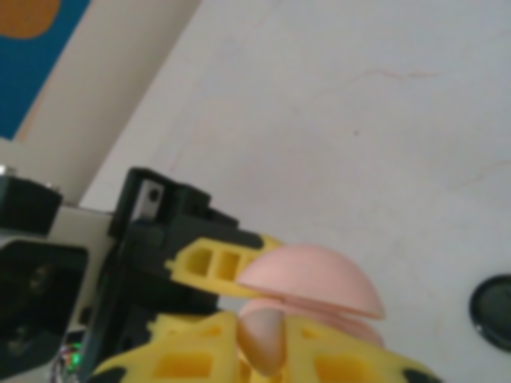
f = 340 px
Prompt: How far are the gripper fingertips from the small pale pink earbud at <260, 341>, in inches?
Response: 0.5 inches.

